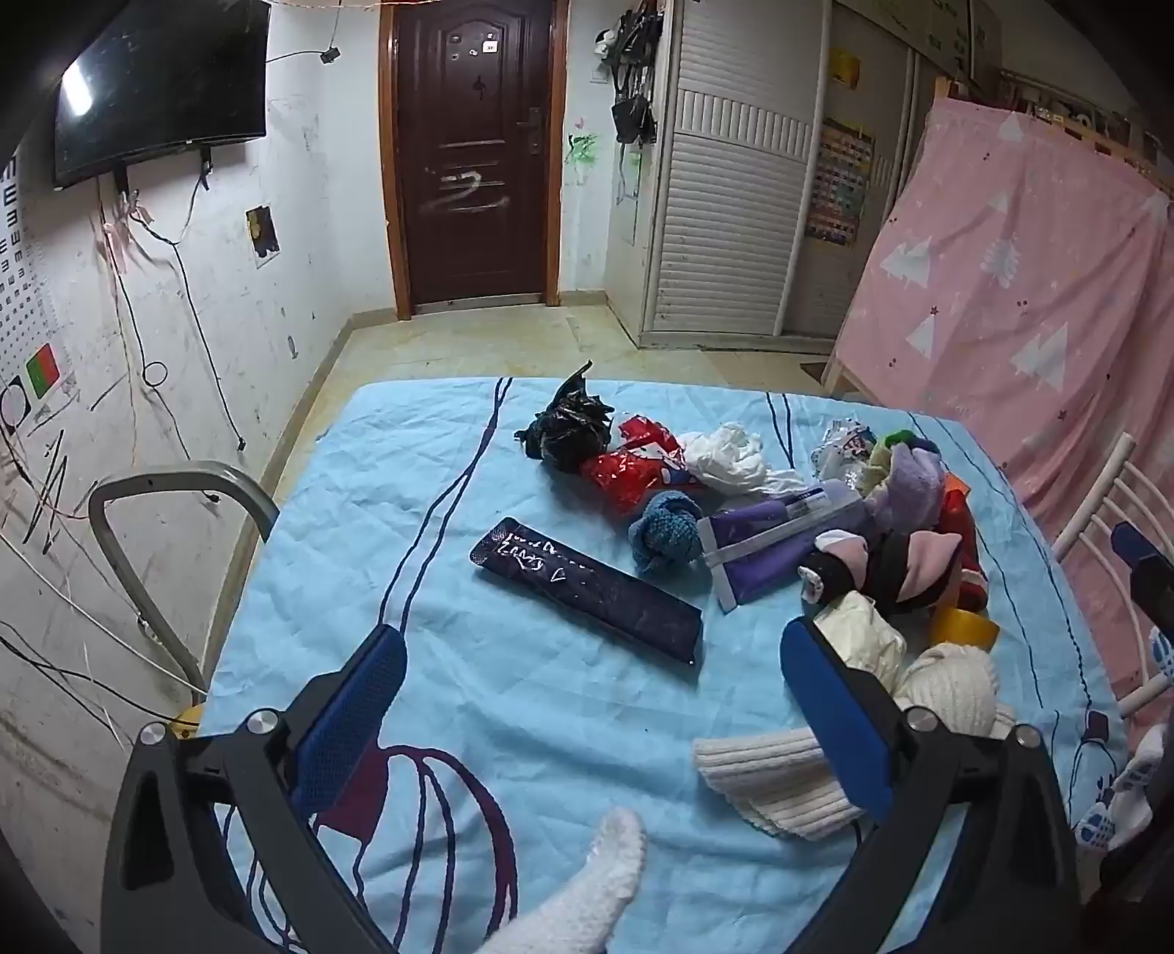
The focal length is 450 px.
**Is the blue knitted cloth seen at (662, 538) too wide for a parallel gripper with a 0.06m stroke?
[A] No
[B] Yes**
A

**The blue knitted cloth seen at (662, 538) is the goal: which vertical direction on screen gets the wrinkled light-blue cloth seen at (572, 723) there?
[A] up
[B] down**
A

